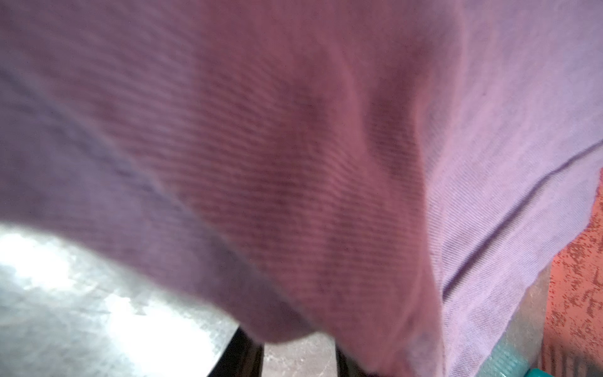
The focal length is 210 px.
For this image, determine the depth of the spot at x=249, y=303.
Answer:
The spot at x=249, y=303 sits about 74 millimetres away.
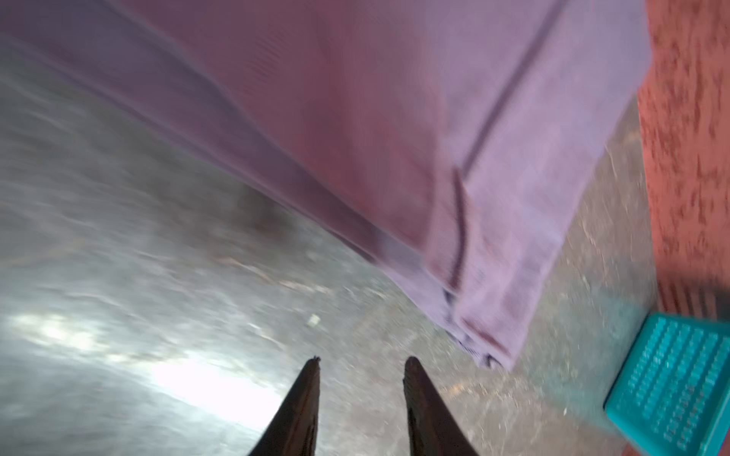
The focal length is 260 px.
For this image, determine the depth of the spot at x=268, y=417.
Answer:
The spot at x=268, y=417 sits about 138 millimetres away.
